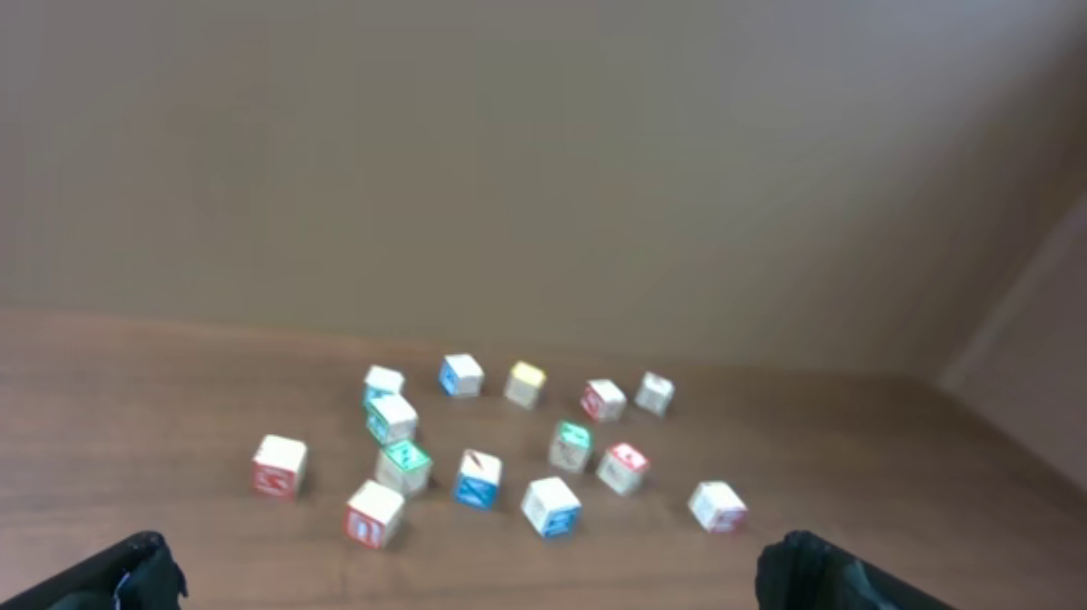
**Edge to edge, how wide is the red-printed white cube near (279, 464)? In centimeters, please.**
3.5

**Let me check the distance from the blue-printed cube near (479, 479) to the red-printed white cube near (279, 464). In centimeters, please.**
15.1

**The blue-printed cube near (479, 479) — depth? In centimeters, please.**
48.6

